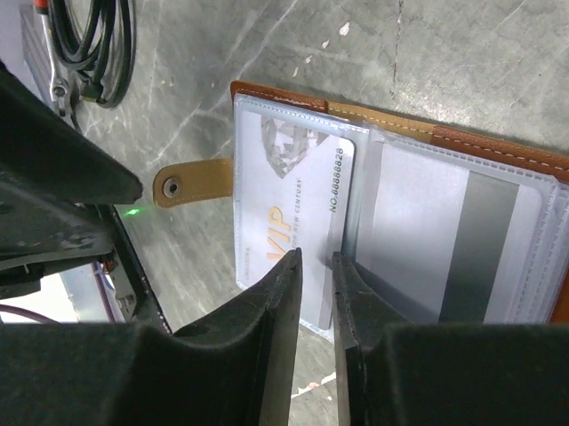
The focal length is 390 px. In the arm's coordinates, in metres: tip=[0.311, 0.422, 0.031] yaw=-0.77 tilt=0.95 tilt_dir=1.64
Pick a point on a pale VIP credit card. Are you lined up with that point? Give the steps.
Pale VIP credit card: pixel (293, 200)
Where the gripper would land, going straight down: (322, 257)
Error right in the image ~ -0.013 m
Error up in the image ~ 0.021 m
Image right, in the arm's axes = (cos(yaw), sin(yaw)) = (cos(-0.77), sin(-0.77)) = (0.718, -0.696)
Image up, in the arm's axes = (-sin(yaw), cos(yaw)) = (0.696, 0.718)
Move = error right * image right + error up * image up = -0.013 * (0.718, -0.696) + 0.021 * (0.696, 0.718) = (0.005, 0.024) m
Goal = tip + move = (0.311, 0.422) + (0.005, 0.024) = (0.316, 0.446) m
Distance to move = sqrt(0.005**2 + 0.024**2) = 0.025 m
Lined up (within 0.02 m)? 0.025 >= 0.02, so no
